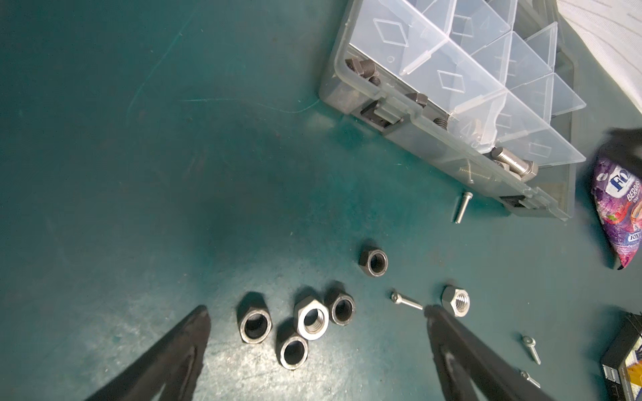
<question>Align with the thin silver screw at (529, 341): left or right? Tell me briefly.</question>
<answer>From what I can see, right.</answer>
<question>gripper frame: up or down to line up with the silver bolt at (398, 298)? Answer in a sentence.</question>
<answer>Move down.</answer>
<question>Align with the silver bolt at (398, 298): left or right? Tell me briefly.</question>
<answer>From what I can see, right.</answer>
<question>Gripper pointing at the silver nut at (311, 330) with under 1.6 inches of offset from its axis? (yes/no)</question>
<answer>no</answer>
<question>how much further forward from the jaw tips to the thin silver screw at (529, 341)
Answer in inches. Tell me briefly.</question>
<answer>Still 3.9 inches.</answer>
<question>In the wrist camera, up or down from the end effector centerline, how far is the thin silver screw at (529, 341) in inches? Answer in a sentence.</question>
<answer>It's 6.9 inches down.</answer>
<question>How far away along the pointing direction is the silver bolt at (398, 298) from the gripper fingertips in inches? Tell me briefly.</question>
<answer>Approximately 3.1 inches.</answer>
